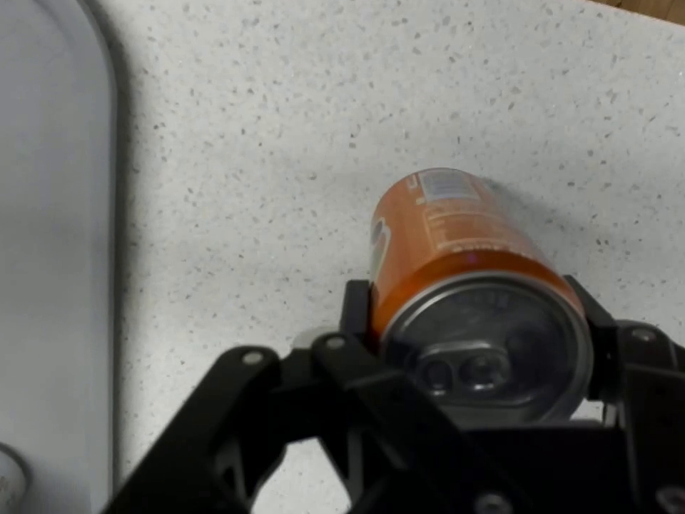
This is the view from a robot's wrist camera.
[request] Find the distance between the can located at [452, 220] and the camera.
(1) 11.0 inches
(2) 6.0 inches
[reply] 2
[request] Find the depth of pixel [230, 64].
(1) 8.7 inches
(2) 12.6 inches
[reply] 1
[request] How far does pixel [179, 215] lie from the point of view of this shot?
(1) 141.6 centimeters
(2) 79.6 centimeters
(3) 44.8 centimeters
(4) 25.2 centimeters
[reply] 4
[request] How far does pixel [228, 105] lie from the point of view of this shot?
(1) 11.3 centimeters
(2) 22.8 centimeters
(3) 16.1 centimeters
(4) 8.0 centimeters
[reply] 2
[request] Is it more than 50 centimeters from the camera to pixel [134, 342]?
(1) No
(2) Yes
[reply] 1
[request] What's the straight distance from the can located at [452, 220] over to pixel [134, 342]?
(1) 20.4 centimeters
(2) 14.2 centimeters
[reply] 1
